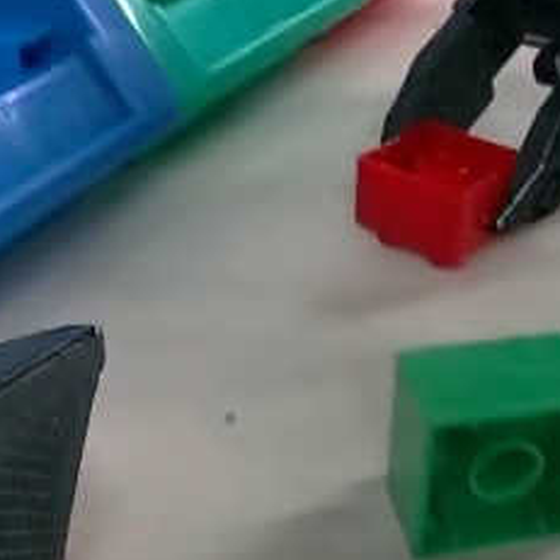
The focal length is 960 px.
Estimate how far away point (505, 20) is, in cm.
28.5
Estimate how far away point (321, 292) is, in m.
0.231
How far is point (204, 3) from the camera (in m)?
0.271
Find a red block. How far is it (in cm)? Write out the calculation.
Position in the image: (435, 185)
Edge pixels: (359, 163), (492, 214)
Span in the image = sqrt((492 - 359)**2 + (214 - 163)**2) = 142 px
Actual span ~ 3.6 cm
Depth = focal length * actual span / span in the image = 960 * 3.6 / 142 = 24.3 cm
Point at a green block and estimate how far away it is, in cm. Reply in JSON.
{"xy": [498, 420], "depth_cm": 14.9}
